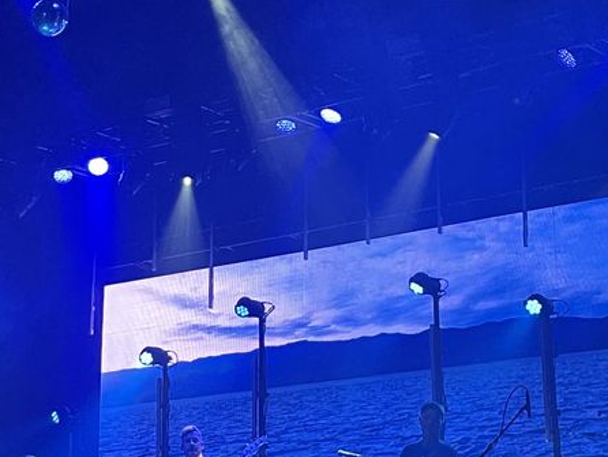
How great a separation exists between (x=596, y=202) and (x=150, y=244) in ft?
17.3

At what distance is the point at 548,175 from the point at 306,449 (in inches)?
143

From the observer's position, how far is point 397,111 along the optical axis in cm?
1253

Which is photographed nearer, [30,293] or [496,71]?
[496,71]

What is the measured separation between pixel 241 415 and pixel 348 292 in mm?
1724

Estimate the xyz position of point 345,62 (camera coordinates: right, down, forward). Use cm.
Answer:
(39, -159, 1188)

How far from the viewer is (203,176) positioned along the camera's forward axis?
45.4 ft

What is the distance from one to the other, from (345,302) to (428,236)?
3.64 ft

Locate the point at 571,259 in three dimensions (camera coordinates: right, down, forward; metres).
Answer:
(2.48, 0.29, 11.68)

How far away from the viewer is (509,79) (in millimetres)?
11695

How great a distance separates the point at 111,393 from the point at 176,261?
5.51 ft

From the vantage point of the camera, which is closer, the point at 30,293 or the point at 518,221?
the point at 518,221

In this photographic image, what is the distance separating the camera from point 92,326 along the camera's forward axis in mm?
14531

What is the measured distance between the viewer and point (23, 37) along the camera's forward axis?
39.3ft

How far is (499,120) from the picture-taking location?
1243 cm

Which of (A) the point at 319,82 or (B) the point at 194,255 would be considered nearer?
(A) the point at 319,82

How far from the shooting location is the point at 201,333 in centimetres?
1368

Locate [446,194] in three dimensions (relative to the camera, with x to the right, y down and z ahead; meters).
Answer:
(1.43, -0.35, 12.64)

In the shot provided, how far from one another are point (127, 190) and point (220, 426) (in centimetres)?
303

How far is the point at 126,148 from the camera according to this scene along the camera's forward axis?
13.3 meters

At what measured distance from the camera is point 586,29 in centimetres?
1061
